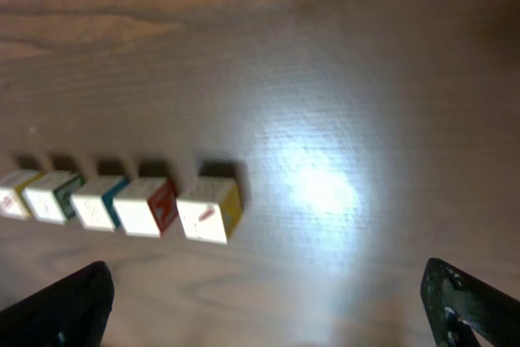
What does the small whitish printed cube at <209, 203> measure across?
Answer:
4.1 cm
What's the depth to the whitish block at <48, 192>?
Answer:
23.4 cm
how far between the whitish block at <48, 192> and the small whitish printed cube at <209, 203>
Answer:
13.7 cm
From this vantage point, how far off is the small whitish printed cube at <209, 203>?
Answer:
18.9 cm
